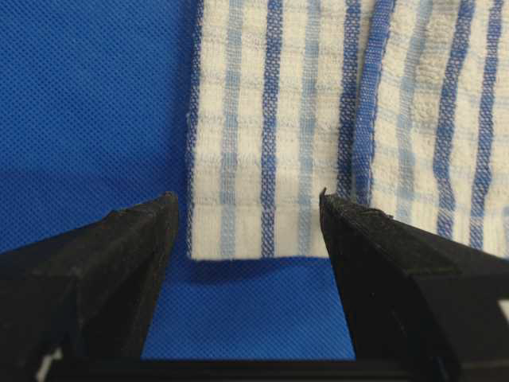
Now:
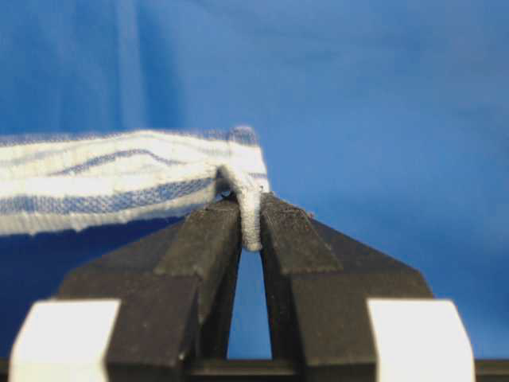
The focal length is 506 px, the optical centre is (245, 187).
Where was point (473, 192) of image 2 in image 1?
out of view
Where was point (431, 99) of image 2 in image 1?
out of view
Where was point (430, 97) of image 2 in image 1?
out of view
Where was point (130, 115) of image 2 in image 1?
out of view
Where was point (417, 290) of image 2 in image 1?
on the gripper
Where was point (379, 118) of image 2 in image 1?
out of view
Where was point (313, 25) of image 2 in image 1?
out of view
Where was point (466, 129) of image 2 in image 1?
out of view
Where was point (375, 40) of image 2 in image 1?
out of view
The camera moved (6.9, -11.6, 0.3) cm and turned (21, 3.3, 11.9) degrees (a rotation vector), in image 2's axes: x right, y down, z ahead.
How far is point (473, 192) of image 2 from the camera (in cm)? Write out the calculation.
Same point in image 1: out of view, so can't triangulate
Depth by eye ≈ 22.8 cm
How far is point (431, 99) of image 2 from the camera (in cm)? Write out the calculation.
Same point in image 1: out of view, so can't triangulate
Depth by eye ≈ 24.5 cm
